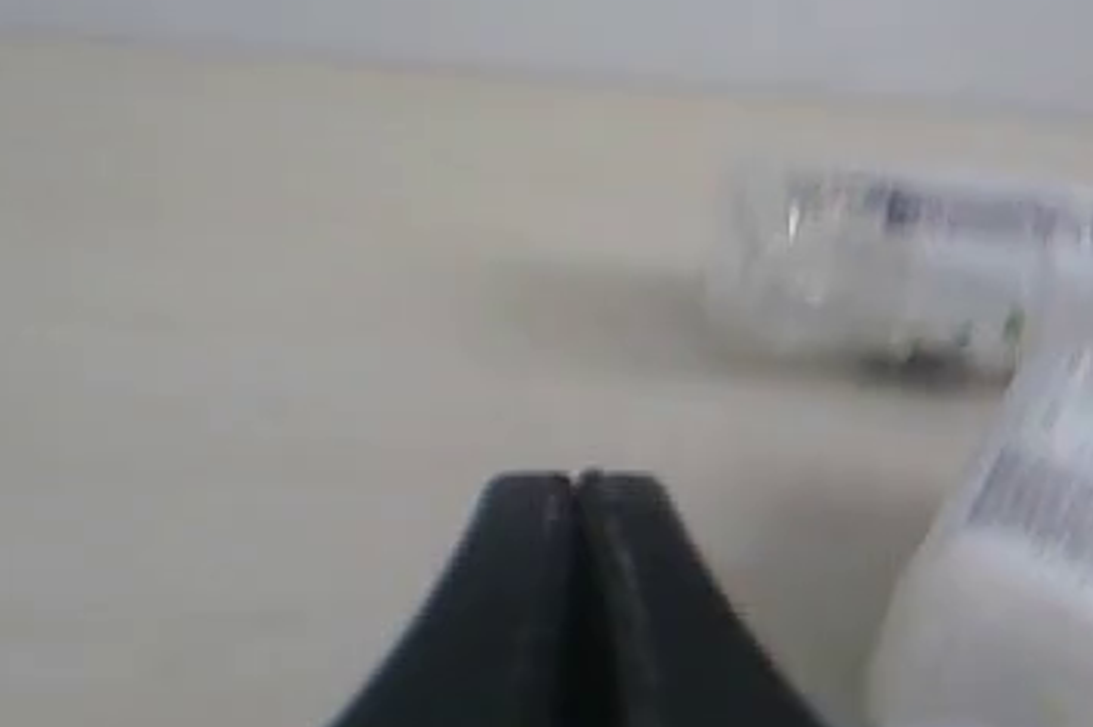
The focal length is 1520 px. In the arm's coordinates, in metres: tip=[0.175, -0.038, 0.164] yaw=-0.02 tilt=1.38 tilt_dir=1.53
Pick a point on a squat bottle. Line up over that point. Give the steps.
Squat bottle: at (1075, 542)
Where the gripper would land: below the picture
Offset right in the picture ≈ 0.134 m
Offset up in the picture ≈ 0.178 m
Picture right, in the arm's axes = (cos(yaw), sin(yaw)) = (cos(-0.02), sin(-0.02)) = (1.000, -0.020)
Picture up, in the arm's axes = (-sin(yaw), cos(yaw)) = (0.020, 1.000)
Move = offset right · picture right + offset up · picture up = 0.134 · (1.000, -0.020) + 0.178 · (0.020, 1.000) = (0.138, 0.175) m
New position = tip + move = (0.175, -0.038) + (0.138, 0.175) = (0.313, 0.137) m
Distance to move = √(0.138² + 0.175²) = 0.223 m
Lined up before the move (within 0.02 m)? 0.223 ≥ 0.02, so no
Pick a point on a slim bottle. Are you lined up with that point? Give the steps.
Slim bottle: at (983, 261)
Where the gripper would land: below the picture
Offset right in the picture ≈ 0.154 m
Offset up in the picture ≈ 0.329 m
Picture right, in the arm's axes = (cos(yaw), sin(yaw)) = (cos(-0.02), sin(-0.02)) = (1.000, -0.020)
Picture up, in the arm's axes = (-sin(yaw), cos(yaw)) = (0.020, 1.000)
Move = offset right · picture right + offset up · picture up = 0.154 · (1.000, -0.020) + 0.329 · (0.020, 1.000) = (0.161, 0.326) m
New position = tip + move = (0.175, -0.038) + (0.161, 0.326) = (0.336, 0.288) m
Distance to move = √(0.161² + 0.326²) = 0.364 m
Lined up (within 0.02 m)? 0.364 ≥ 0.02, so no
